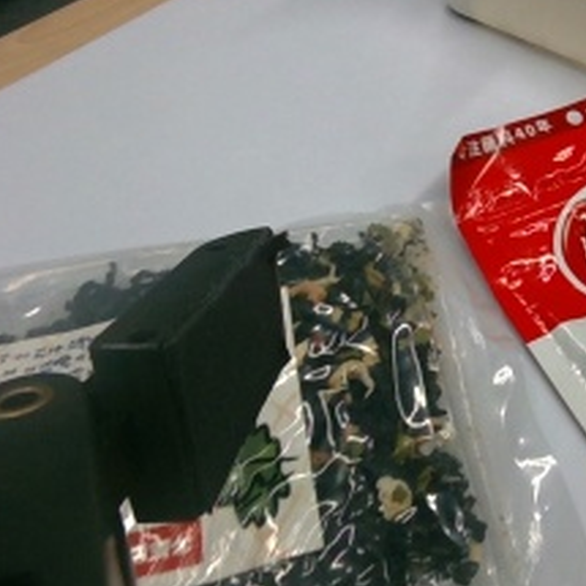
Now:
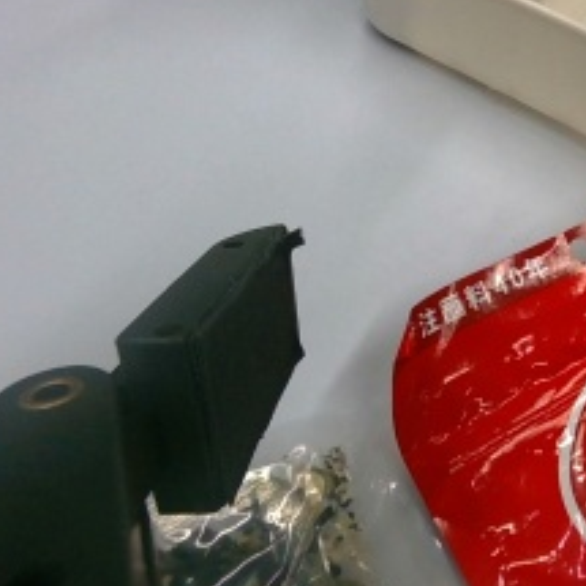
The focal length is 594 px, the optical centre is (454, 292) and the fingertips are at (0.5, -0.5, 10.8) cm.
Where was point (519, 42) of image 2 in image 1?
[544, 4]
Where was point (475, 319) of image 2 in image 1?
[503, 152]
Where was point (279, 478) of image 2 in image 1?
[384, 224]
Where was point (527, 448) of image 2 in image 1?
[534, 229]
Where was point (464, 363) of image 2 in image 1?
[495, 176]
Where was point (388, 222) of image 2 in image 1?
[455, 119]
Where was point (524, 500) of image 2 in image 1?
[532, 258]
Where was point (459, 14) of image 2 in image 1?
out of view
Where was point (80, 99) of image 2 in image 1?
[266, 52]
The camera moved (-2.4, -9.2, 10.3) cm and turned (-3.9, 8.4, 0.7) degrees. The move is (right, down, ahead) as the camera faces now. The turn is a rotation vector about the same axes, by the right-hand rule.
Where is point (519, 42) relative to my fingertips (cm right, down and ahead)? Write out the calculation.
Match in image 1: (544, 4)
Lens distortion: small
Corrected for the turn = (544, 4) rotated by (3.9, -8.4, -0.7) degrees = (454, -45)
Shift in y = -45 - 42 = -87 px
Pixels from centre = -45 - 292 = -337 px
Depth = (focal length × move down - pixels from centre × move ahead) / shift = (594 × (-9.2) - (-337) × 10.3) / (-87) = (-5464.8 - (-3471.1)) / (-87) = -1993.7 / (-87) = 22.9 cm
Right of the camera = (x - centre x) × depth / focal length = (519 - 454) × 22.9 / 594 = 2.5 cm
Down from the camera = (y - centre y) × depth / focal length = (42 - 292) × 22.9 / 594 = -9.6 cm
From the fingertips = (right, down, depth) - fingertips = (2.5, -9.6, 22.9) - (0.5, -0.5, 10.8) = (2.0, -9.1, 12.1) cm
Between the fingers? no
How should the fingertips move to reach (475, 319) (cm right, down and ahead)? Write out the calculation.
Match in image 1: (503, 152)
Lens distortion: small
Corrected for the turn = (503, 152) rotated by (3.9, -8.4, -0.7) degrees = (414, 109)
Shift in y = 109 - 319 = -210 px
Pixels from centre = 109 - 292 = -183 px
Depth = (focal length × move down - pixels from centre × move ahead) / shift = (594 × (-9.2) - (-183) × 10.3) / (-210) = (-5464.8 - (-1884.9)) / (-210) = -3579.9 / (-210) = 17.0 cm
Right of the camera = (x - centre x) × depth / focal length = (475 - 454) × 17.0 / 594 = 0.6 cm
Down from the camera = (y - centre y) × depth / focal length = (319 - 292) × 17.0 / 594 = 0.8 cm
From the fingertips = (right, down, depth) - fingertips = (0.6, 0.8, 17.0) - (0.5, -0.5, 10.8) = (0.1, 1.3, 6.2) cm
Between the fingers? no
